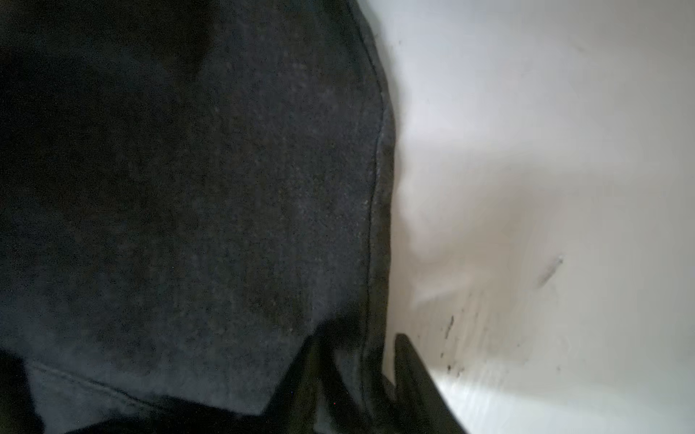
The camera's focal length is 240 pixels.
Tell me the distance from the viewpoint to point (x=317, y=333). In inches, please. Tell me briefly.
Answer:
Approximately 3.9 inches.
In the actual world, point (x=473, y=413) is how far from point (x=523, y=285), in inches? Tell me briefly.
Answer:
~2.2 inches
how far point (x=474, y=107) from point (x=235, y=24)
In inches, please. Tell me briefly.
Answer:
Around 3.5 inches.
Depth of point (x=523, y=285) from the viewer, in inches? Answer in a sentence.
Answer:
It's 3.8 inches away.
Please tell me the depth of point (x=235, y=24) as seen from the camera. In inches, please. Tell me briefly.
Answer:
About 3.2 inches.
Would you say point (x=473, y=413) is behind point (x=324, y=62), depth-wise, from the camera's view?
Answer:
Yep.
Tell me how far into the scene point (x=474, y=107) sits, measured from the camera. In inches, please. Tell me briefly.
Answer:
3.5 inches from the camera.
